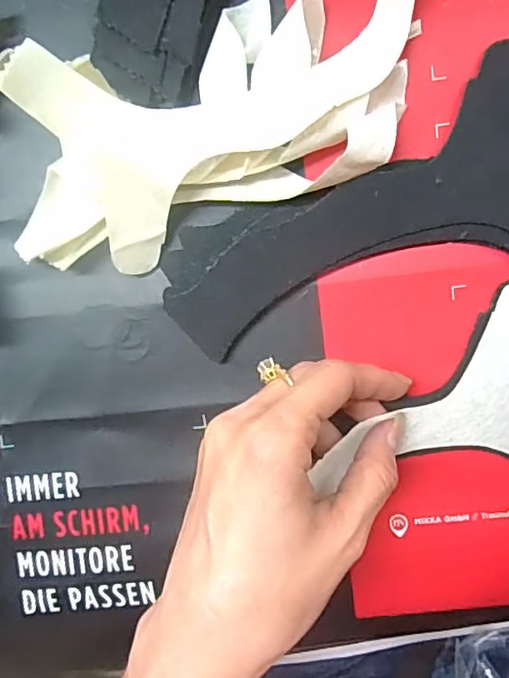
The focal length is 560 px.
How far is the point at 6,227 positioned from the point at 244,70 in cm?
13.7

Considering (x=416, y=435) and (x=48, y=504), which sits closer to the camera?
(x=416, y=435)

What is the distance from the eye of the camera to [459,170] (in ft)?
0.759

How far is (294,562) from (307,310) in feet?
0.357

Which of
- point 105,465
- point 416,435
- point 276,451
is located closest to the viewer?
point 276,451

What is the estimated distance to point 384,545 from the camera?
0.260 m

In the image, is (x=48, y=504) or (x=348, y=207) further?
(x=48, y=504)

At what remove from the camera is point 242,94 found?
0.225m

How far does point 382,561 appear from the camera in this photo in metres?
0.261

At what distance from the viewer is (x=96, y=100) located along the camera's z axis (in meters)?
0.220

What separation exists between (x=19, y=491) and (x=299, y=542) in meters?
0.155

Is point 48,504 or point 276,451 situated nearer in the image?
point 276,451

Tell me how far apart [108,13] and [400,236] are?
152 mm

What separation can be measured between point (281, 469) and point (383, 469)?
0.053 m

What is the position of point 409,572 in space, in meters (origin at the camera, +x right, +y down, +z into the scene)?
(0.072, 0.108, 0.261)

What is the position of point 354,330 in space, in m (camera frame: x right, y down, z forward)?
(0.046, -0.004, 0.254)

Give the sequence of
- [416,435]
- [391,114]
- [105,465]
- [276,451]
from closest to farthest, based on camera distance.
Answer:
[276,451] → [391,114] → [416,435] → [105,465]

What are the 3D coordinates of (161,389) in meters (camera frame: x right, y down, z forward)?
(-0.043, 0.023, 0.267)

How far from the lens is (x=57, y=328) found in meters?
0.272

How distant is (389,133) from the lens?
22.5cm

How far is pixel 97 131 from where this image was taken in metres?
0.225

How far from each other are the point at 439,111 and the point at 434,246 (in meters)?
0.059

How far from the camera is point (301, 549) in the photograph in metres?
0.197
